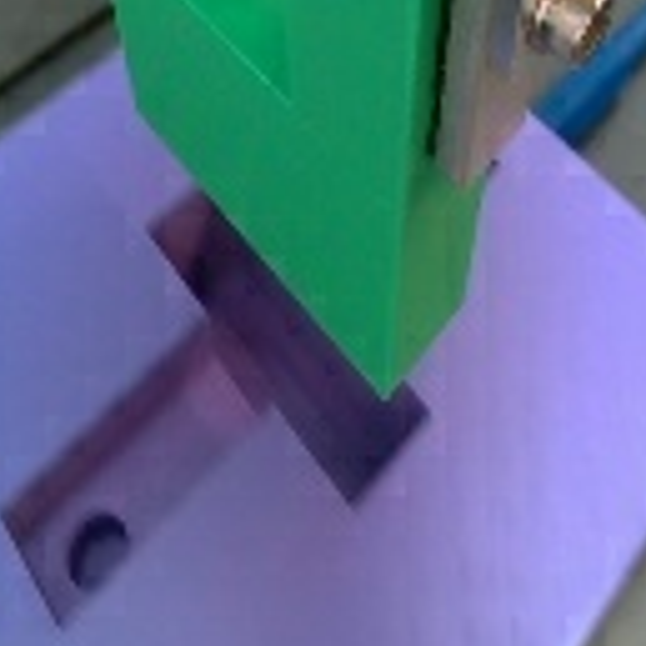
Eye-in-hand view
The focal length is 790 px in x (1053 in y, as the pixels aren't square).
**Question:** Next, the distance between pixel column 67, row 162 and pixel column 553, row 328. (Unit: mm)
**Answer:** approx 176 millimeters

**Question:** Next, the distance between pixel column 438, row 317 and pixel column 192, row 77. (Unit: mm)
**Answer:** approx 74 millimeters

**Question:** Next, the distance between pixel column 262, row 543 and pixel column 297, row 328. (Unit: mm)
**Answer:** approx 74 millimeters

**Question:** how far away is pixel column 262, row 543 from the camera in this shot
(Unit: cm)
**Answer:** The depth is 22.7 centimeters.

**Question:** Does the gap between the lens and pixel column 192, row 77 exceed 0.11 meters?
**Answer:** yes

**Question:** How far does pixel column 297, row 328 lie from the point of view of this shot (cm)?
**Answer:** Roughly 28.5 centimeters.

